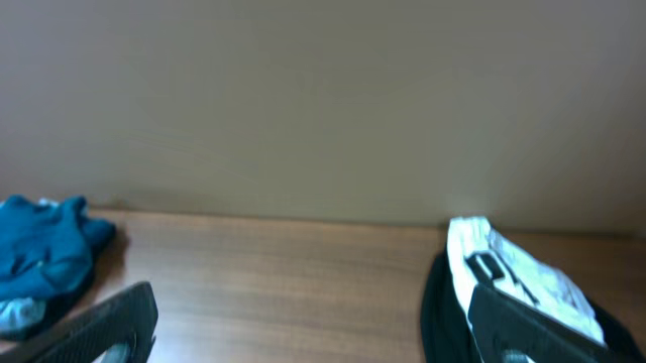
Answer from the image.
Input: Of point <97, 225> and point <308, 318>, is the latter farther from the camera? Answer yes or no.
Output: no
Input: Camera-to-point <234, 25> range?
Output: 42.5 centimetres
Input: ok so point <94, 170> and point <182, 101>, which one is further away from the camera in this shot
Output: point <94, 170>
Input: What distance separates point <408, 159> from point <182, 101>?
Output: 38.7 centimetres
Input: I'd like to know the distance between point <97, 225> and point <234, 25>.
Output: 51.5 centimetres
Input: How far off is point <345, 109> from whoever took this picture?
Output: 50.2 centimetres
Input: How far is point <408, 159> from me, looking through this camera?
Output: 56.3 centimetres
